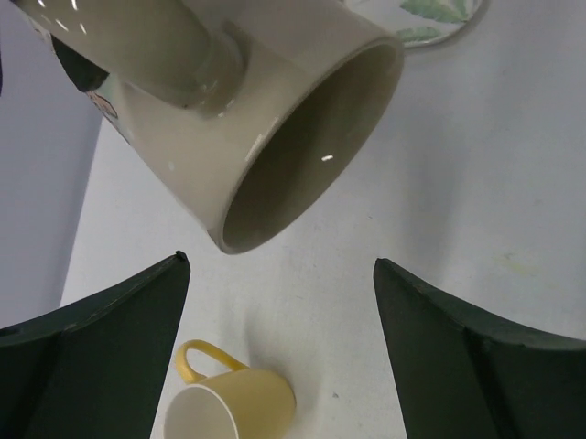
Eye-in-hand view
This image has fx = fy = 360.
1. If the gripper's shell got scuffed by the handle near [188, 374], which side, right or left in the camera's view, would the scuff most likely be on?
Left
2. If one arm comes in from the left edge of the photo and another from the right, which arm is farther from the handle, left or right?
Right
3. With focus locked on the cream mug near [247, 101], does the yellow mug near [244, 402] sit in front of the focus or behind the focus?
Behind the focus
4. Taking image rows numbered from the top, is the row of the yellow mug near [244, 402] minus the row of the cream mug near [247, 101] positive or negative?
Positive
